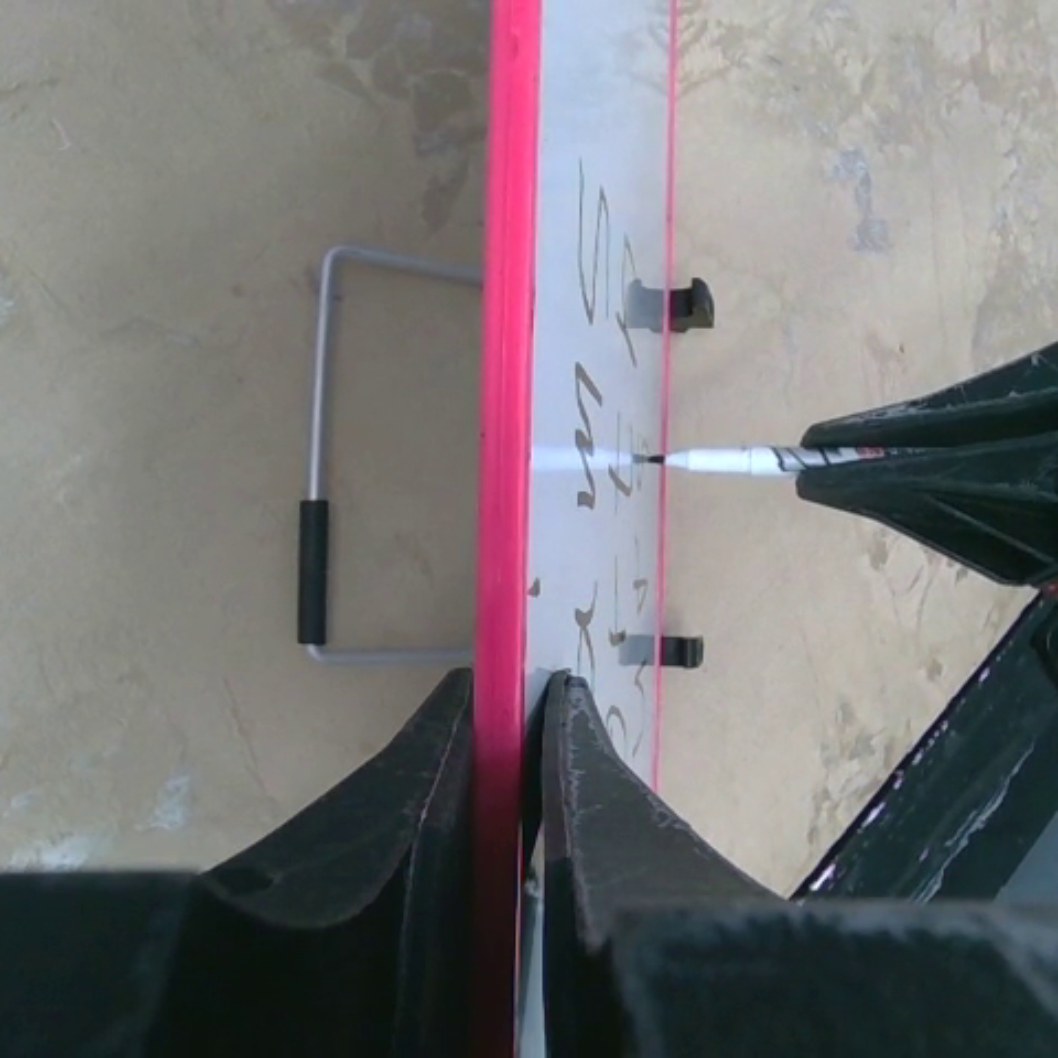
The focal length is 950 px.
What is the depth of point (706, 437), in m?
0.447
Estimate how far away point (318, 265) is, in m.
0.351
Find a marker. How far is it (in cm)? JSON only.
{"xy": [761, 461], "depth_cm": 31.3}
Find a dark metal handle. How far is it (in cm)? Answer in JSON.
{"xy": [314, 508], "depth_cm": 34.9}
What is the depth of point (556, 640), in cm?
14.2
